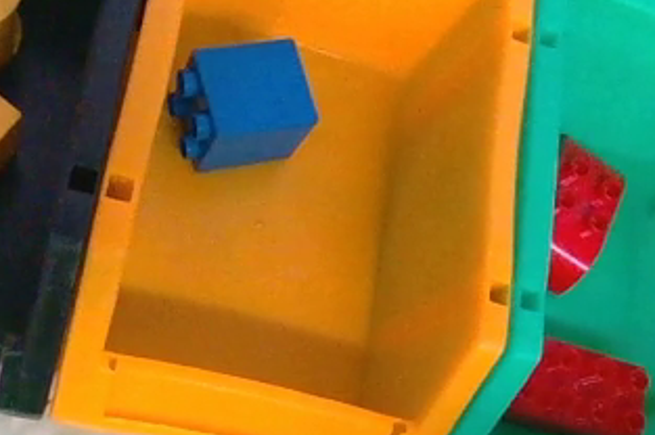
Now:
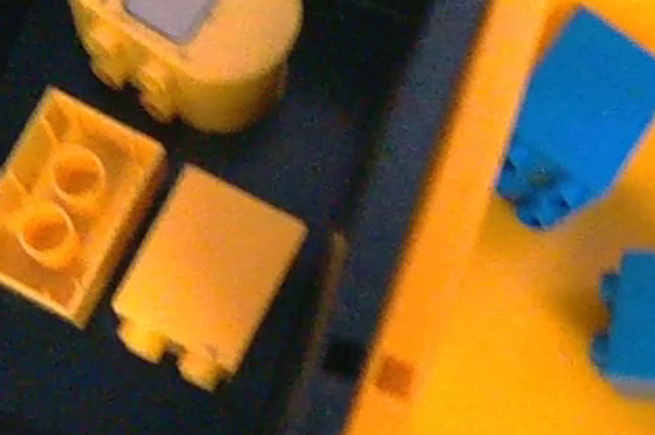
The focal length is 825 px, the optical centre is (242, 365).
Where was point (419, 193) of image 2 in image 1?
[121, 72]
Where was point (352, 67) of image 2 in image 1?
[76, 23]
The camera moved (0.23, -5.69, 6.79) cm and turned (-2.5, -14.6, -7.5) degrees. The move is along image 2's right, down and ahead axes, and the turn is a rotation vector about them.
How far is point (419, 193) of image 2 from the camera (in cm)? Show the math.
Same point in image 1: (121, 72)
Lens distortion: small
Without the rotation = (121, 72) rotated by (2.5, 14.6, 7.5) degrees = (374, 31)
Disparity in y = 31 - 193 = -162 px
Pixels from centre = 31 - 365 = -334 px
Depth = (focal length * move down - pixels from centre * move ahead) / disparity = (825 * (-5.69) - (-334) * 6.79) / (-162) = (-4694.25 - (-2267.86)) / (-162) = -2426.39 / (-162) = 15.0 cm
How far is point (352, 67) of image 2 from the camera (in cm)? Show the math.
Same point in image 1: (76, 23)
Lens distortion: small
Without the rotation = (76, 23) rotated by (2.5, 14.6, 7.5) degrees = (335, -21)
Disparity in y = -21 - 67 = -88 px
Pixels from centre = -21 - 365 = -386 px
Depth = (focal length * move down - pixels from centre * move ahead) / disparity = (825 * (-5.69) - (-386) * 6.79) / (-88) = (-4694.25 - (-2620.94)) / (-88) = -2073.31 / (-88) = 23.6 cm
